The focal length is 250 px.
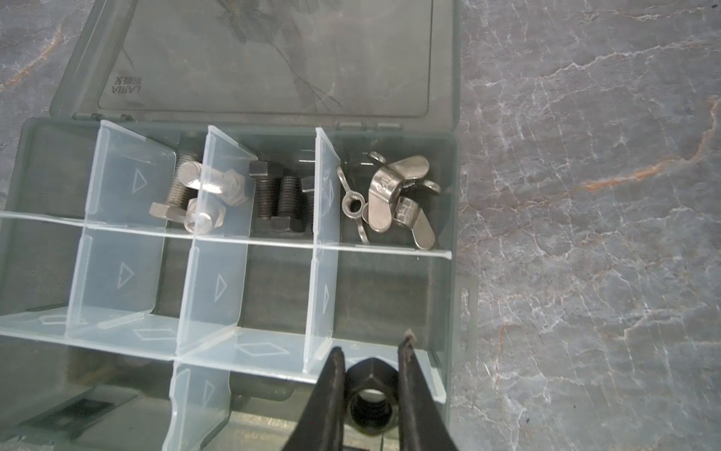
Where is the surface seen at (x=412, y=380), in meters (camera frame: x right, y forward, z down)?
(0.013, 0.076, 0.046)

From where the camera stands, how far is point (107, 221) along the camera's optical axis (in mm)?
165

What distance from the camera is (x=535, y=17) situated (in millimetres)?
200

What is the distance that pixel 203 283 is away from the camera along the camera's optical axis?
15.3cm

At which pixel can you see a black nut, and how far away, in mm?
[370,378], 83 mm

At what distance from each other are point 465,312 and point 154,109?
30.1 cm

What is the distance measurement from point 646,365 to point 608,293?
1.88 inches

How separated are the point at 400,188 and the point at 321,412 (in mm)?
127

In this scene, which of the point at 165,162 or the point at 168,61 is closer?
the point at 165,162

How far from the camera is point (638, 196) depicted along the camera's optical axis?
17.9 centimetres

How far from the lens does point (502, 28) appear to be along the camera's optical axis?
0.20 meters

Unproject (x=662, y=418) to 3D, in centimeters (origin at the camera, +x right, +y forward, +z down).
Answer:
(18.8, 16.4, 12.3)

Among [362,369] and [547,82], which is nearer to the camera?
[362,369]

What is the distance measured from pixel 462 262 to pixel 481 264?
0.042ft

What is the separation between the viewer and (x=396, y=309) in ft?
0.60

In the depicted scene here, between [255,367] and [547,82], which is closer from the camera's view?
[255,367]

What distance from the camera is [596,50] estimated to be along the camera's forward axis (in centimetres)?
19.2

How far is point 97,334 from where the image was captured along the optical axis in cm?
15.5
